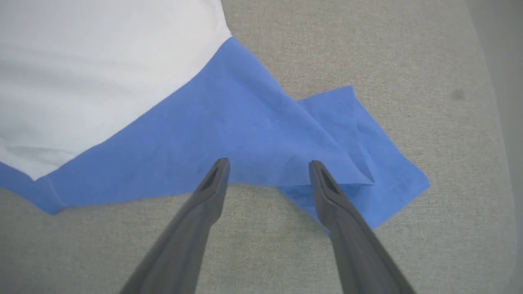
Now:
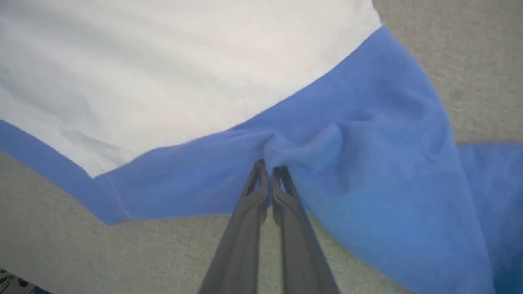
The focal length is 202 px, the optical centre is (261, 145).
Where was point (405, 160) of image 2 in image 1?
[259, 118]
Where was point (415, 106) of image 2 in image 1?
[258, 82]
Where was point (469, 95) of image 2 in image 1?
[304, 70]
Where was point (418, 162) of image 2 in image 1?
[269, 118]
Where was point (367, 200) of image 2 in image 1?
[239, 148]
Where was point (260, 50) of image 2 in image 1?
[154, 66]
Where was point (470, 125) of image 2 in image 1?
[307, 88]
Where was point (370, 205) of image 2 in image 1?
[242, 152]
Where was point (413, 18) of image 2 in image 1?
[258, 28]
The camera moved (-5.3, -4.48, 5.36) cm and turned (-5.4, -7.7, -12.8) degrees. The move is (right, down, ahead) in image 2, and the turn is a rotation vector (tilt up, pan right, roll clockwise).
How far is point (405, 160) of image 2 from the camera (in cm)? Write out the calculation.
Same point in image 1: (259, 118)
Lens distortion: small
Without the rotation = (259, 118) rotated by (5.4, 7.7, 12.8) degrees = (295, 101)
Parallax in x = 295 − 405 = -110 px
Pixels from centre = 295 − 261 = 34 px
Depth = (focal length × move right − pixels from centre × move ahead) ÷ parallax = (202 × (-5.3) − 34 × 5.36) ÷ (-110) = (-1070.6 − 182.24) ÷ (-110) = -1252.84 ÷ (-110) = 11.4 cm
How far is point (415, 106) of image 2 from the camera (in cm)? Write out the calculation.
Same point in image 1: (258, 82)
Lens distortion: small
Without the rotation = (258, 82) rotated by (5.4, 7.7, 12.8) degrees = (302, 64)
Parallax in x = 302 − 415 = -113 px
Pixels from centre = 302 − 261 = 41 px
Depth = (focal length × move right − pixels from centre × move ahead) ÷ parallax = (202 × (-5.3) − 41 × 5.36) ÷ (-113) = (-1070.6 − 219.76) ÷ (-113) = -1290.36 ÷ (-113) = 11.4 cm
